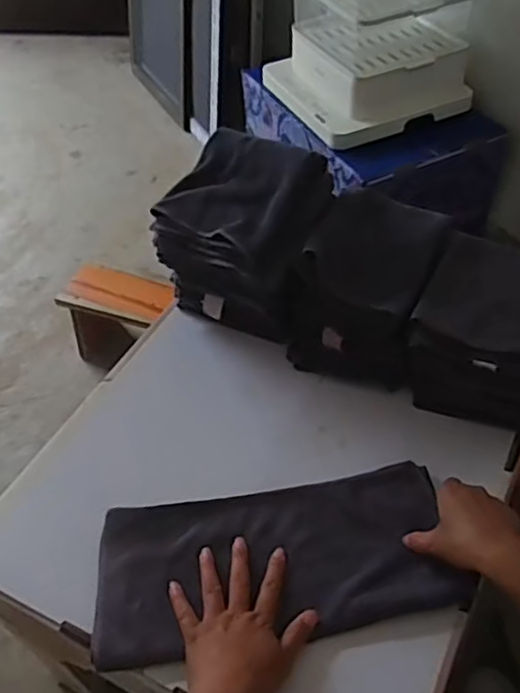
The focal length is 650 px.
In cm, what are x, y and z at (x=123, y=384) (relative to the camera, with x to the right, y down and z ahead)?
(-17.0, 4.8, 82.3)

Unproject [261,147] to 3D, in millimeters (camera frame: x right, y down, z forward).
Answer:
(4, -240, 788)

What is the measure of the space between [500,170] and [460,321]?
79.1 cm

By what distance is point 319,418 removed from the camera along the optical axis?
0.789 m

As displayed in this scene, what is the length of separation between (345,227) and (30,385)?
0.881 metres

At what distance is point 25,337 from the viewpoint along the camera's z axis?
4.921 feet

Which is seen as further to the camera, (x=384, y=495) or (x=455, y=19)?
(x=455, y=19)

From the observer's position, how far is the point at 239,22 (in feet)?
6.838

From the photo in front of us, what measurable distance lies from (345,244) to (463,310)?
0.155m

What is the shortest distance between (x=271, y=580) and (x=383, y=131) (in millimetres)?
927

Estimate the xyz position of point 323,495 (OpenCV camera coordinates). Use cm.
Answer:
(7.0, 16.1, 69.3)

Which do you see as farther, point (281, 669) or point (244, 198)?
point (244, 198)

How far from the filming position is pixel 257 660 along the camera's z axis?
0.546 meters

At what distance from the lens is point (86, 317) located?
1.341 metres

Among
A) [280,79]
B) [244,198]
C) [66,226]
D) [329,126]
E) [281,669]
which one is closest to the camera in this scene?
[281,669]

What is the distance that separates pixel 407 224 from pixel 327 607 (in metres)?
0.457

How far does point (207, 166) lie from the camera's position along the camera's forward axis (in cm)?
83.2

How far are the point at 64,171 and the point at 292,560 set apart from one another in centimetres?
170.5

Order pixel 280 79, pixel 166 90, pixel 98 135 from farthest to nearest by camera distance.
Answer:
pixel 166 90 → pixel 98 135 → pixel 280 79

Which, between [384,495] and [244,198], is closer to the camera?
[384,495]

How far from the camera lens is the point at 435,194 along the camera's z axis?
1.303 metres

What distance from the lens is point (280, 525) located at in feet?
2.220

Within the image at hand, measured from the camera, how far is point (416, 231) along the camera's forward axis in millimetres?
789
